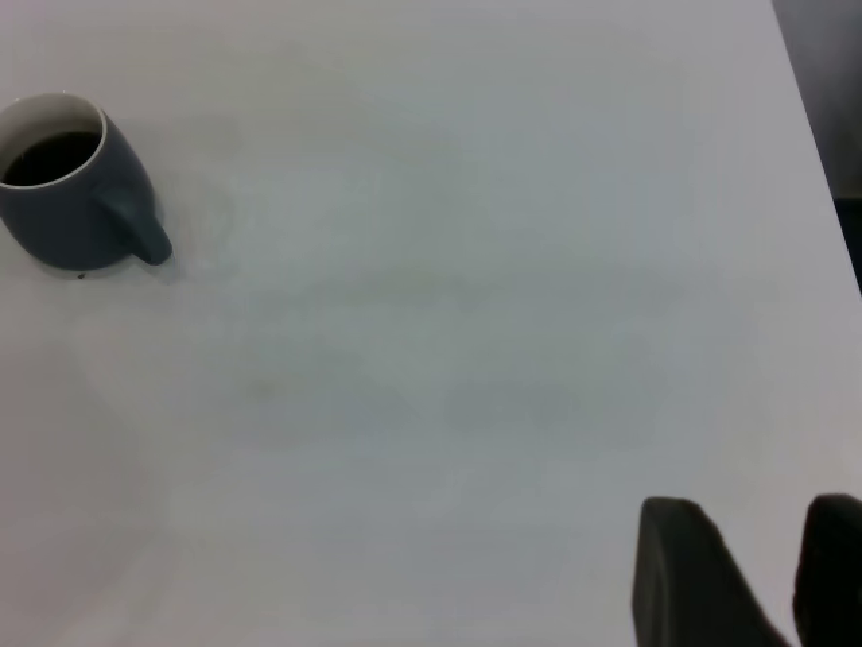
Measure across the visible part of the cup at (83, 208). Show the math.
True size ~ 11.2 cm
Endpoints: (74, 96), (89, 270)
Size in the image = sqrt((89 - 74)**2 + (270 - 96)**2) = 175 px
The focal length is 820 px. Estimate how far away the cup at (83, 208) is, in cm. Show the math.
Distance = focal length * true size / size in the image = 820 * 11.2 / 175 = 52.5 cm
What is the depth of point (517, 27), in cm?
68.2
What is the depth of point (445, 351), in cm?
53.1
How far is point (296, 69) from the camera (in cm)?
65.3
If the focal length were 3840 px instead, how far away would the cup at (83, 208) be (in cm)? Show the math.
Distance = focal length * true size / size in the image = 3840 * 11.2 / 175 = 245.8 cm
